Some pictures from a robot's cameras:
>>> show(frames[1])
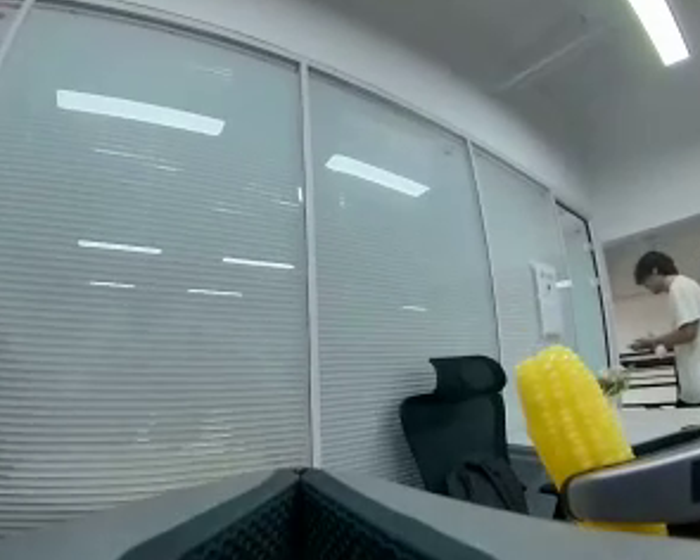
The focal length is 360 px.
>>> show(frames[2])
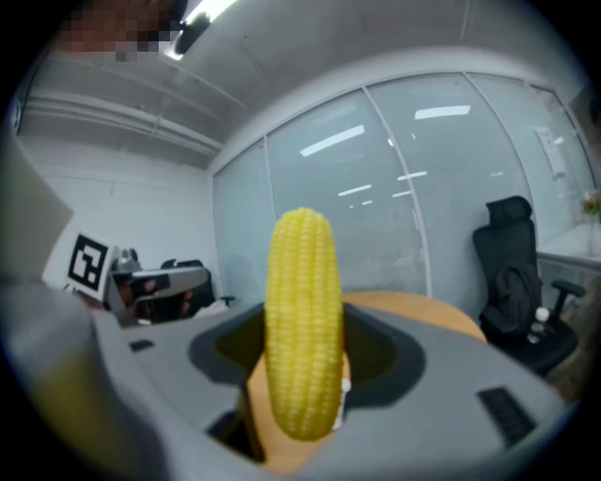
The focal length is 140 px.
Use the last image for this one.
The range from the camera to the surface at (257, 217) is 140.3 cm.
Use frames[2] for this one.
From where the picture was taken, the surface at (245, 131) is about 153.4 cm away.
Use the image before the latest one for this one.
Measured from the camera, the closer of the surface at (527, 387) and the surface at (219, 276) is the surface at (527, 387).
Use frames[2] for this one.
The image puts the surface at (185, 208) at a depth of 164.4 cm.
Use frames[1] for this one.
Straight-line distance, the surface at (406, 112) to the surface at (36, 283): 173.2 cm.
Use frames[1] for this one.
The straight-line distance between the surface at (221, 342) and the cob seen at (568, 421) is 93.0 cm.
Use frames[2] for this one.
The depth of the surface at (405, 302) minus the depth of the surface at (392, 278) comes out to -23.7 cm.
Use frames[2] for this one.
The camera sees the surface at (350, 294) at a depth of 92.2 cm.
